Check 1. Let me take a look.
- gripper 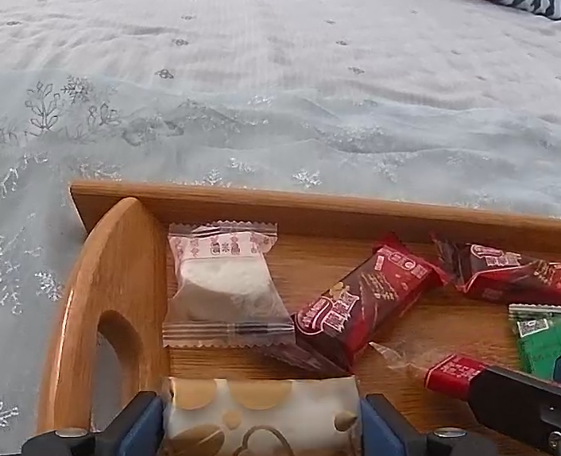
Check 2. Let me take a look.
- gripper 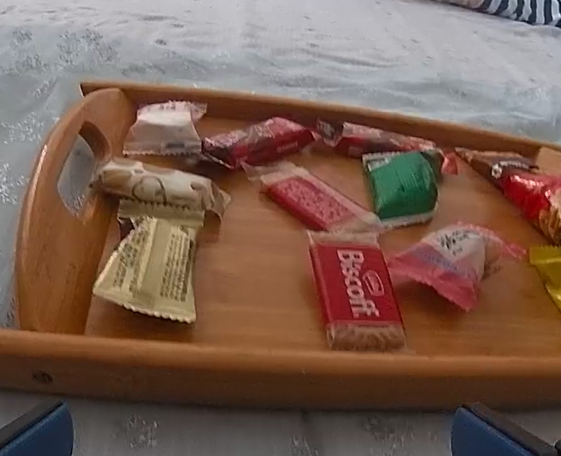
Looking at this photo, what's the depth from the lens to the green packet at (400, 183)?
13.1 in.
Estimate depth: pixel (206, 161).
13.7 in.
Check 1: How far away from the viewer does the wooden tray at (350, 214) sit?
10.6 in.
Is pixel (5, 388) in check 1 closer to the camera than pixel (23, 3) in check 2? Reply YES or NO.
YES.
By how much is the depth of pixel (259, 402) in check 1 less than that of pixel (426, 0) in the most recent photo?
39.1 in.
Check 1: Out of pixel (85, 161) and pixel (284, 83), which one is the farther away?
Pixel (284, 83).
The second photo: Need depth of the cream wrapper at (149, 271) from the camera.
9.5 in.
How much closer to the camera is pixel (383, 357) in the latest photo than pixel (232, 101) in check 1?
6.3 in.
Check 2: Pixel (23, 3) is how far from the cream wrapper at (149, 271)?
22.7 in.
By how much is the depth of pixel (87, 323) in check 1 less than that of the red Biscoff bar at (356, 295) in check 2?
3.3 in.
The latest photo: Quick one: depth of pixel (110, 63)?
17.6 in.
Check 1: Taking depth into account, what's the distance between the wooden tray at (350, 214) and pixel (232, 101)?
5.6 in.
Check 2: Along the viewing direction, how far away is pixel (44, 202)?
9.5 in.
